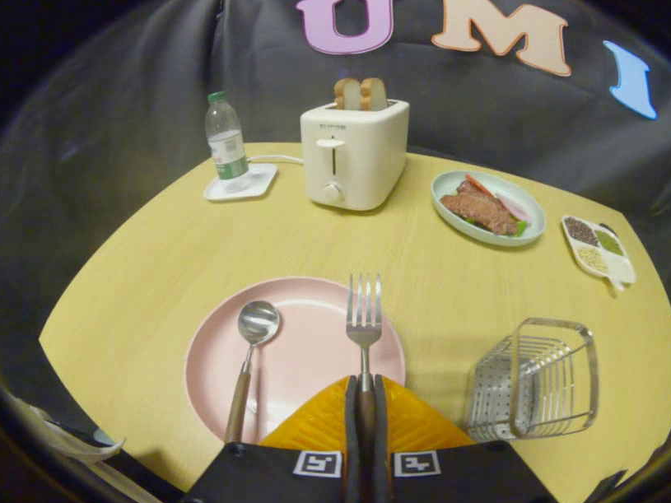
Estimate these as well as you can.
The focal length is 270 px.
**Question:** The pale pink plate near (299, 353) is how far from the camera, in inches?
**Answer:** Its depth is about 9.8 in.

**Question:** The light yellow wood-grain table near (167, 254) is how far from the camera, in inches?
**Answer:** Its depth is about 15.3 in.

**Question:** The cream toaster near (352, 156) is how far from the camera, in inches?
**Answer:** Its depth is about 13.4 in.

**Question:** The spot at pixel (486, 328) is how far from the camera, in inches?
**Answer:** Its depth is about 10.0 in.

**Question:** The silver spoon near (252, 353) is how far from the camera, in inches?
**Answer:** Its depth is about 9.2 in.

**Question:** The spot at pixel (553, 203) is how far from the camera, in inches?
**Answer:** Its depth is about 16.9 in.

